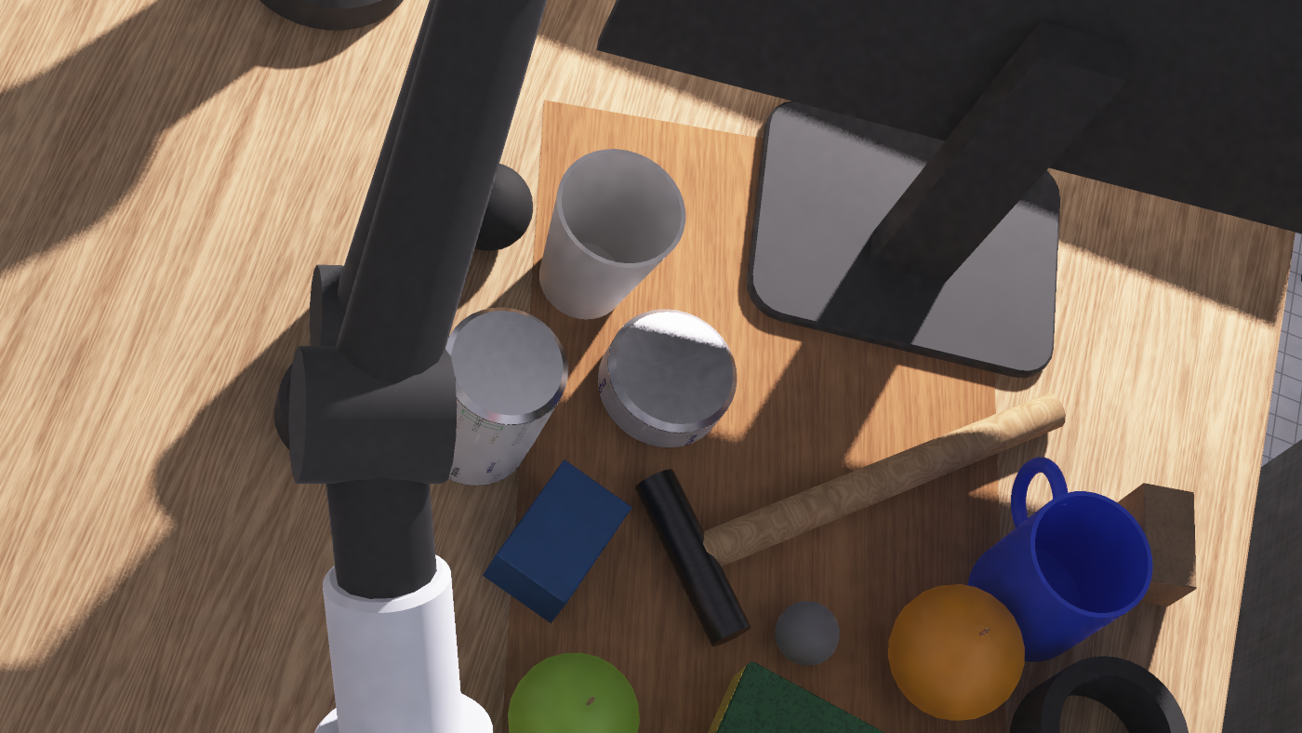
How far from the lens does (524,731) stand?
1.230m

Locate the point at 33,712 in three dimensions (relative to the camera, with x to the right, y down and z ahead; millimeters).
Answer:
(-346, 193, 1211)

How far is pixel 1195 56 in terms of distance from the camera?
49.38 inches

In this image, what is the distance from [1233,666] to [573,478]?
77.5cm

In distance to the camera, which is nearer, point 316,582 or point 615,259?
point 316,582

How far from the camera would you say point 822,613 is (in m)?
1.323

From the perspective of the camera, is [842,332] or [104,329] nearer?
[104,329]

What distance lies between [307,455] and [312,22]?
2.229 feet

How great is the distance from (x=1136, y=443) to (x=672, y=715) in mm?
394

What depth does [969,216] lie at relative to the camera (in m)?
1.394

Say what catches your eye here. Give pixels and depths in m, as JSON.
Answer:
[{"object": "can", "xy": [667, 379], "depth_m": 1.361}, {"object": "ball", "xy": [807, 633], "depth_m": 1.314}]

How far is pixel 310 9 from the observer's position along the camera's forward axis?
1411 millimetres

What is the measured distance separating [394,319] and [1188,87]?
0.647m

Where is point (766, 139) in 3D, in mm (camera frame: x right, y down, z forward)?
(79, -155, 1485)

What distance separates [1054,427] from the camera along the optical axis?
1.445m

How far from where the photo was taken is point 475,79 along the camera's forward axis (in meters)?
0.801

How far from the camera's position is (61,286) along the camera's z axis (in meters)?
1.315
